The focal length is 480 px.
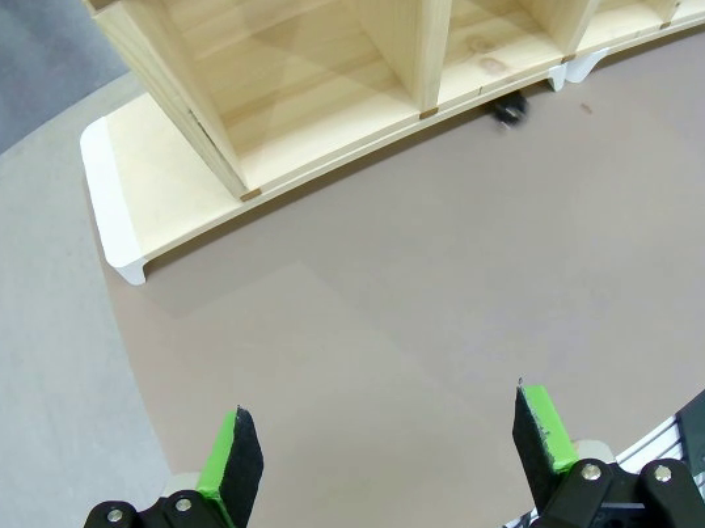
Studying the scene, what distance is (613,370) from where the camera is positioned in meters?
0.436

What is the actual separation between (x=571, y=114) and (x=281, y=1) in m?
0.357

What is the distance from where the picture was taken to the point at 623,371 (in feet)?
1.427

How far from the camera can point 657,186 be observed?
48.0 centimetres

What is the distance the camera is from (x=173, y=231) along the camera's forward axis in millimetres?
452

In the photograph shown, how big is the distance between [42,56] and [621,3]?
200.8 centimetres

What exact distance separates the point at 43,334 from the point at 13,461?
48.2 centimetres

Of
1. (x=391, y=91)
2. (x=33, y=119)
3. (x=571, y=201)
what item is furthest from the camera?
(x=33, y=119)

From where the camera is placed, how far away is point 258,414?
454mm

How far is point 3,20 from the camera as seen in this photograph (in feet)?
5.375

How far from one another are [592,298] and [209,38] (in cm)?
49.2

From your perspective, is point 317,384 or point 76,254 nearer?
point 317,384

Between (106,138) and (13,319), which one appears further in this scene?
(13,319)

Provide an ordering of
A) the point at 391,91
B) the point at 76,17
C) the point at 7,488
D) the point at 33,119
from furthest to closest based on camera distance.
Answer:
the point at 76,17
the point at 33,119
the point at 7,488
the point at 391,91

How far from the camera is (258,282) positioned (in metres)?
0.487

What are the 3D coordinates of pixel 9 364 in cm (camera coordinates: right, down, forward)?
(-119.1, 34.7, 132.4)

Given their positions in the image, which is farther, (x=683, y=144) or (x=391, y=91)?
(x=683, y=144)

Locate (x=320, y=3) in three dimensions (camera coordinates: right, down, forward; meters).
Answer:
(-0.034, -0.295, 0.481)

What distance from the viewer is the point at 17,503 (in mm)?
1205

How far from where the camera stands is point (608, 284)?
1.504ft

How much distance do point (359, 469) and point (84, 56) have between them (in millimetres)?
1798

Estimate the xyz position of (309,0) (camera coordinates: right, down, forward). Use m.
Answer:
(-0.045, -0.292, 0.470)

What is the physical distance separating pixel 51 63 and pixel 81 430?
1.407 meters
